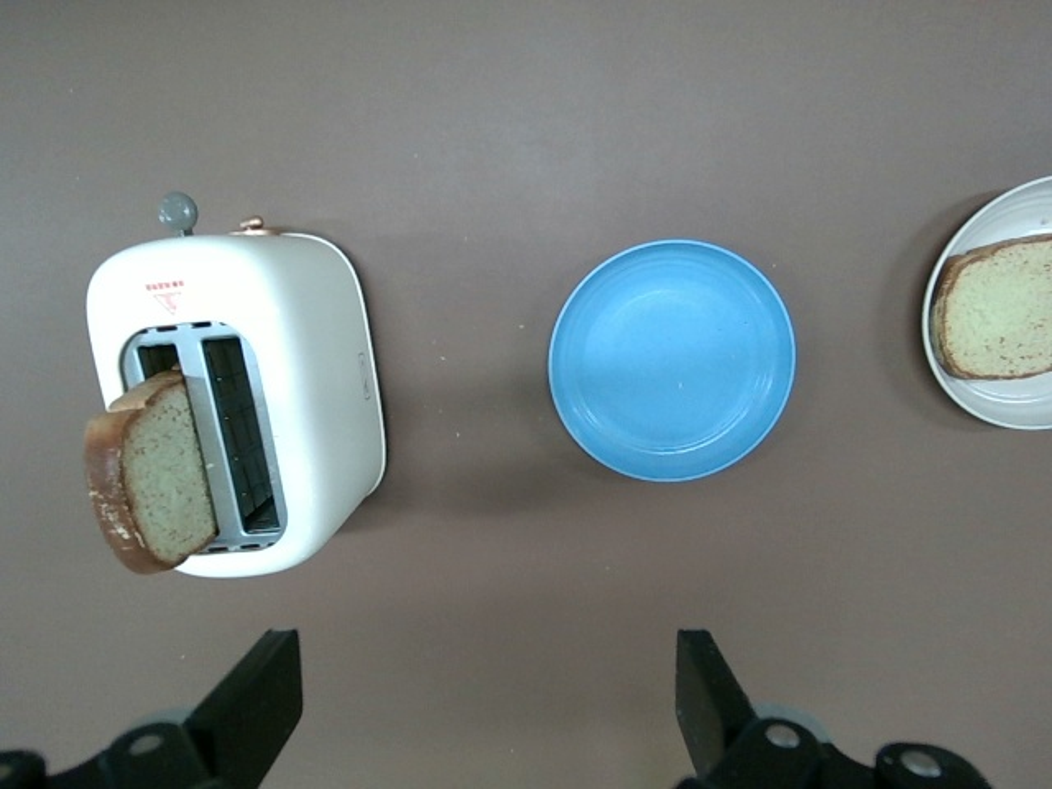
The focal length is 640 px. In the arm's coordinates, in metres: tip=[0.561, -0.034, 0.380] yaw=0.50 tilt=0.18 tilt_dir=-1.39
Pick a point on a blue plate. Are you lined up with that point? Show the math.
Blue plate: at (674, 349)
Where the gripper would land: (544, 356)
Offset right in the image ~ 0.109 m
Offset up in the image ~ 0.005 m
Image right, in the arm's axes = (cos(yaw), sin(yaw)) = (cos(0.50), sin(0.50)) = (0.878, 0.479)
Image up, in the arm's axes = (-sin(yaw), cos(yaw)) = (-0.479, 0.878)
Move = offset right * image right + offset up * image up = 0.109 * (0.878, 0.479) + 0.005 * (-0.479, 0.878) = (0.093, 0.057) m
Target = tip + move = (0.561, -0.034) + (0.093, 0.057) = (0.654, 0.023) m
Distance to move = sqrt(0.093**2 + 0.057**2) = 0.109 m
Lined up (within 0.02 m)? 0.109 >= 0.02, so no
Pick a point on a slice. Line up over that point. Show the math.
Slice: at (148, 485)
Where the gripper would land: (544, 356)
Offset right in the image ~ -0.213 m
Offset up in the image ~ -0.029 m
Image right, in the arm's axes = (cos(yaw), sin(yaw)) = (cos(0.50), sin(0.50)) = (0.878, 0.479)
Image up, in the arm's axes = (-sin(yaw), cos(yaw)) = (-0.479, 0.878)
Move = offset right * image right + offset up * image up = -0.213 * (0.878, 0.479) + (-0.029) * (-0.479, 0.878) = (-0.173, -0.127) m
Target = tip + move = (0.561, -0.034) + (-0.173, -0.127) = (0.388, -0.161) m
Distance to move = sqrt((-0.173)**2 + (-0.127)**2) = 0.215 m
Lined up before the move (within 0.02 m)? 0.215 >= 0.02, so no
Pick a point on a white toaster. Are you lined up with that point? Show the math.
White toaster: at (257, 308)
Where the gripper would land: (544, 356)
Offset right in the image ~ -0.166 m
Offset up in the image ~ 0.062 m
Image right, in the arm's axes = (cos(yaw), sin(yaw)) = (cos(0.50), sin(0.50)) = (0.878, 0.479)
Image up, in the arm's axes = (-sin(yaw), cos(yaw)) = (-0.479, 0.878)
Move = offset right * image right + offset up * image up = -0.166 * (0.878, 0.479) + 0.062 * (-0.479, 0.878) = (-0.175, -0.025) m
Target = tip + move = (0.561, -0.034) + (-0.175, -0.025) = (0.386, -0.059) m
Distance to move = sqrt((-0.175)**2 + (-0.025)**2) = 0.177 m
Lined up (within 0.02 m)? 0.177 >= 0.02, so no
